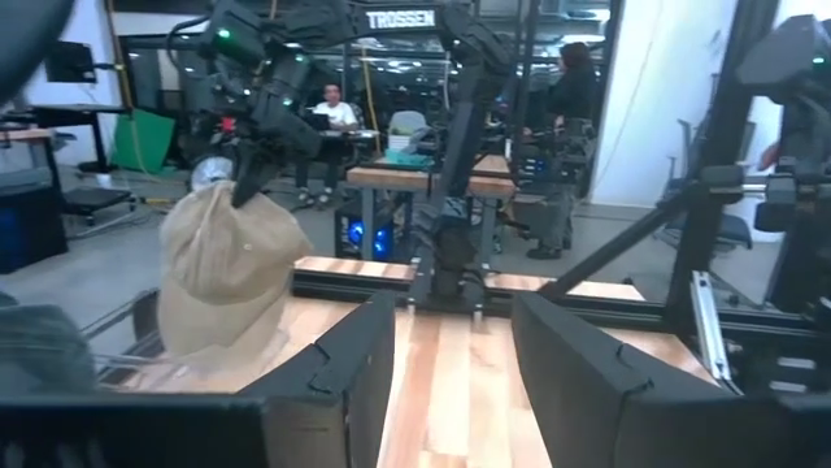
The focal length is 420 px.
Prompt: Is the hat seen at (231,247) right of the gripper or left of it? Tell me briefly.
Response: left

Prompt: Determine the axial distance between the fingertips and the hat seen at (231,247). Roughly is fine. Tell me briefly.
Response: The hat seen at (231,247): 13 inches.

